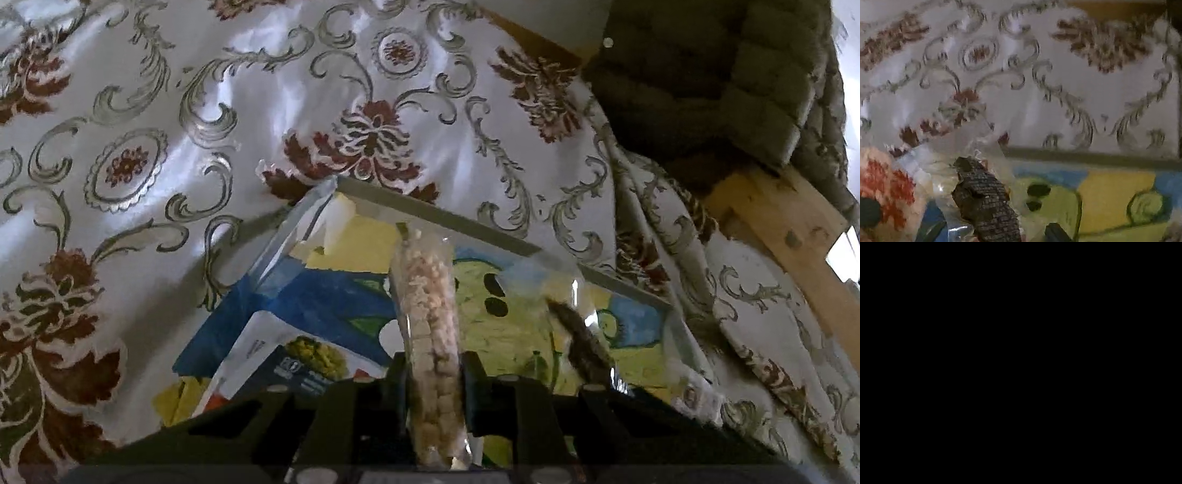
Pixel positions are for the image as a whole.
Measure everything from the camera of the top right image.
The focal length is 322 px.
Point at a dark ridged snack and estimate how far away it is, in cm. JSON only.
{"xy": [990, 213], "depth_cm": 15.0}
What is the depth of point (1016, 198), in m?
0.324
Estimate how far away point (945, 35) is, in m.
0.545
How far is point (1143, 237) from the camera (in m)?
0.236
